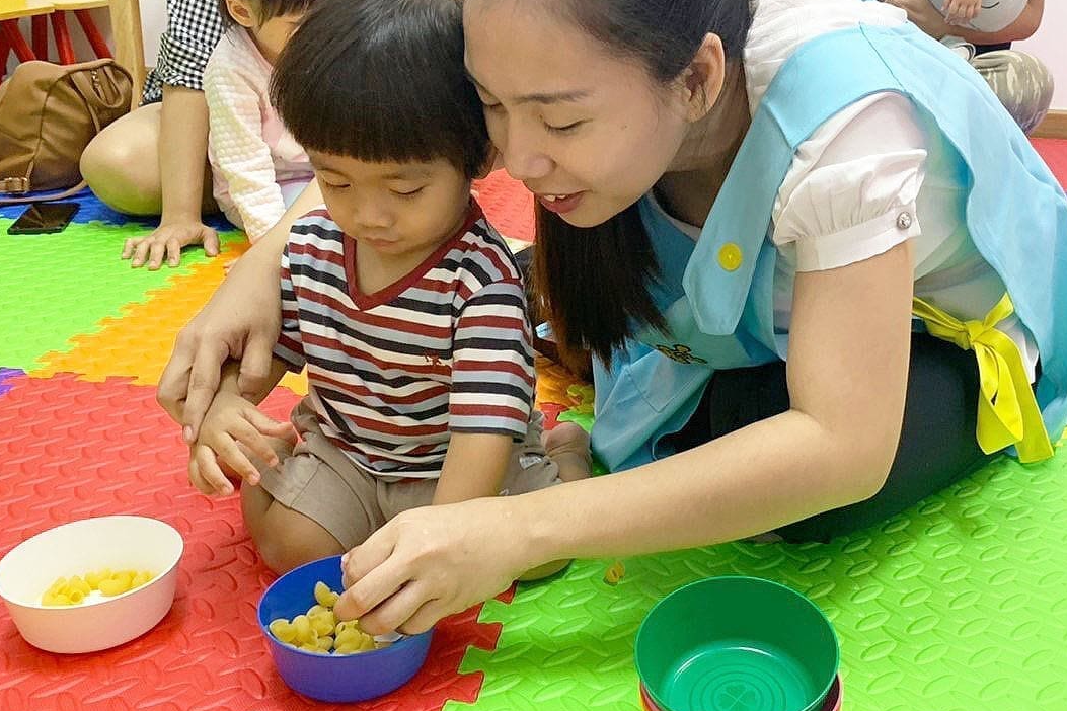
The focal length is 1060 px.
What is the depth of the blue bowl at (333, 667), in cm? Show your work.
Edge pixels: (270, 585), (399, 688)
Physical span ≈ 12.5 cm
Span in the image = √((399 − 270)² + (688 − 585)²) = 165 px
Depth = focal length × physical span ÷ span in the image = 1060 × 12.5 ÷ 165 = 80.3 cm
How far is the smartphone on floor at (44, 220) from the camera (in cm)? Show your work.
Edge pixels: (8, 232), (80, 206)
Physical span ≈ 14.2 cm
Span in the image = √((80 − 8)² + (232 − 206)²) = 77 px
Depth = focal length × physical span ÷ span in the image = 1060 × 14.2 ÷ 77 = 195.5 cm
